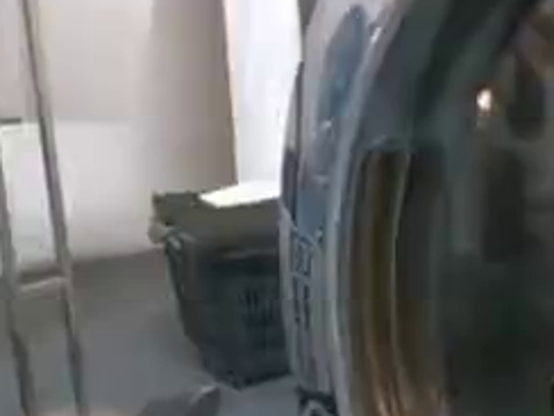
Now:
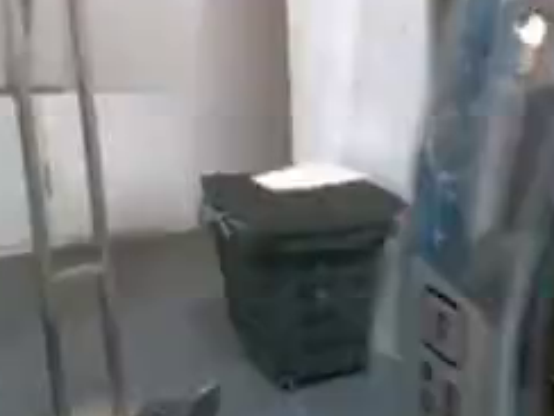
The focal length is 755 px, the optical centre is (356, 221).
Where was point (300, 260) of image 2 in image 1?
[246, 268]
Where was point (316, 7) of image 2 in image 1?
[255, 38]
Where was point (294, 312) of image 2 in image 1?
[241, 316]
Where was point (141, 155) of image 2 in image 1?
[95, 180]
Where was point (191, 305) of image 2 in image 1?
[148, 319]
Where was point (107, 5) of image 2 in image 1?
[62, 44]
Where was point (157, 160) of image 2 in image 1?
[110, 184]
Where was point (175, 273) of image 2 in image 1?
[131, 291]
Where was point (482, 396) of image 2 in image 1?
[316, 297]
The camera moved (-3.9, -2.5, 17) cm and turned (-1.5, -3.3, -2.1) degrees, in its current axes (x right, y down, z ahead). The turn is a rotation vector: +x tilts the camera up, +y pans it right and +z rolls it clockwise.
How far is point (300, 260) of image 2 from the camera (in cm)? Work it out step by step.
In image 1: (246, 268)
Lens distortion: small
With the camera's turn undone = (246, 268) rotated by (1.5, 3.3, 2.1) degrees = (289, 245)
Parallax in y = 245 - 260 = -15 px
Pixels from centre = 245 - 221 = 24 px
Depth = (focal length × move down - pixels from centre × move ahead) / parallax = (755 × (-2.5) - 24 × 17) / (-15) = (-1887.5 - 408) / (-15) = -2295.5 / (-15) = 153.0 cm
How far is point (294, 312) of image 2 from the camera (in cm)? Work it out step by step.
In image 1: (241, 316)
Lens distortion: small
With the camera's turn undone = (241, 316) rotated by (1.5, 3.3, 2.1) degrees = (282, 292)
Parallax in y = 292 - 312 = -20 px
Pixels from centre = 292 - 221 = 71 px
Depth = (focal length × move down - pixels from centre × move ahead) / parallax = (755 × (-2.5) - 71 × 17) / (-20) = (-1887.5 - 1207) / (-20) = -3094.5 / (-20) = 154.7 cm
